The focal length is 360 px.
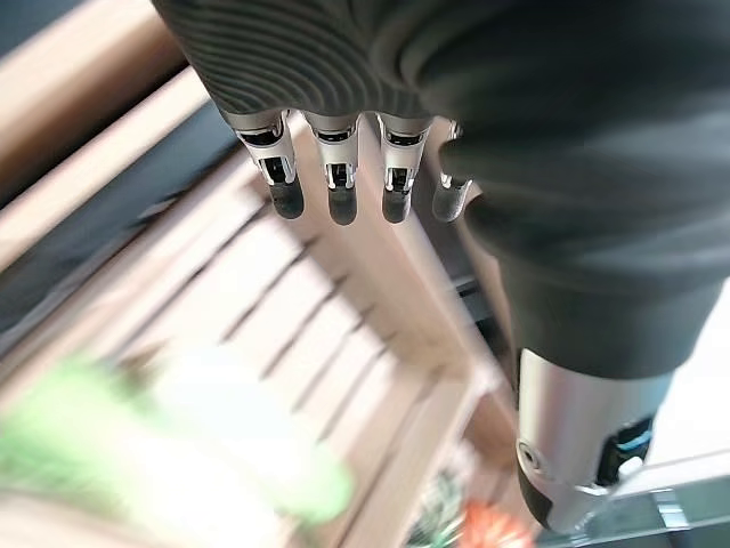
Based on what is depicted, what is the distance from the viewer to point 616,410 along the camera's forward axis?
6.8cm

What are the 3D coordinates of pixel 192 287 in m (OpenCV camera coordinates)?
(-0.195, -0.009, 0.386)

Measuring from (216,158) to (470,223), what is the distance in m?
0.25

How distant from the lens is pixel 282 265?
447mm

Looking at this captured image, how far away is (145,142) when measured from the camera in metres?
0.22

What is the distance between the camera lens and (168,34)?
0.19m

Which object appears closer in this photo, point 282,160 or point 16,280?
point 282,160

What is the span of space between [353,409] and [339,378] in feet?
0.20

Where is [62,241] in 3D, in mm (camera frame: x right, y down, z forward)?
(-199, -35, 228)

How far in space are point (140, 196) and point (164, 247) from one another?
37mm

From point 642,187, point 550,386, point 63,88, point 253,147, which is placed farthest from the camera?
point 63,88

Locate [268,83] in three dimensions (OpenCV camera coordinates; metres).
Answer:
(-0.022, -0.045, 0.075)

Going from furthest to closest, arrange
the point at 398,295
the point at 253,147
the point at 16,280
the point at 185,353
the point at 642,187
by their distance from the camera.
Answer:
1. the point at 398,295
2. the point at 185,353
3. the point at 16,280
4. the point at 253,147
5. the point at 642,187

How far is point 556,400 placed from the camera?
7.3cm

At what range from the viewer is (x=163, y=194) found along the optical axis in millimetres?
252

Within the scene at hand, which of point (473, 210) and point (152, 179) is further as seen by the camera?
point (152, 179)

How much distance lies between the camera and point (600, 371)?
6.4 cm

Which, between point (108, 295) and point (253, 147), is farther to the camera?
point (108, 295)

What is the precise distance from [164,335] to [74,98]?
246mm

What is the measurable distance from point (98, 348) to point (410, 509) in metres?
0.40

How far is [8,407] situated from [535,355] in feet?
0.96

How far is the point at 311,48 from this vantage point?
0.06m

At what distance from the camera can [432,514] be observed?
543 millimetres
